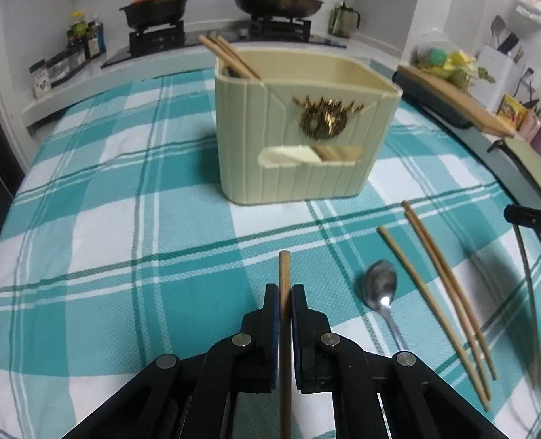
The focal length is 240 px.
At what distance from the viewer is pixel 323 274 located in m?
0.194

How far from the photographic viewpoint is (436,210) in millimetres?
257

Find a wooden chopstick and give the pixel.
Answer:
[285,276]

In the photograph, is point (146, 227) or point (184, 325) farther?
point (146, 227)

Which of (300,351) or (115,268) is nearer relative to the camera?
(300,351)

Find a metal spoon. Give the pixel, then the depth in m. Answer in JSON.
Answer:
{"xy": [381, 288], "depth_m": 0.170}

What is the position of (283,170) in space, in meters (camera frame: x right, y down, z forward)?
(0.011, -0.043, 0.209)

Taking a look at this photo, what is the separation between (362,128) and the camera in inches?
7.32

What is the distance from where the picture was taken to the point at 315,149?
0.197m

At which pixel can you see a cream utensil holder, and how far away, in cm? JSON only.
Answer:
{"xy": [304, 134], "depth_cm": 18.3}

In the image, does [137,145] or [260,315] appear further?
[137,145]

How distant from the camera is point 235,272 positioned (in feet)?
0.627

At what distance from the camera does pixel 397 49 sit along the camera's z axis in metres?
0.669

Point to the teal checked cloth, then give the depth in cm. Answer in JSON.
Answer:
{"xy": [145, 225], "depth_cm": 21.3}

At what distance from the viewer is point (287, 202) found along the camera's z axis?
243 millimetres

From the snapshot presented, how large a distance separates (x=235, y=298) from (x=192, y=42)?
0.722 meters

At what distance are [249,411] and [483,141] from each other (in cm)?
56.5

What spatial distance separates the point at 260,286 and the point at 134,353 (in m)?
0.114

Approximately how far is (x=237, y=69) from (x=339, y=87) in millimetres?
111

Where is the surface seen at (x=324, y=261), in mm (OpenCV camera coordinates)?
(46, 36, 202)

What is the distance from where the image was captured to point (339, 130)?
0.600ft
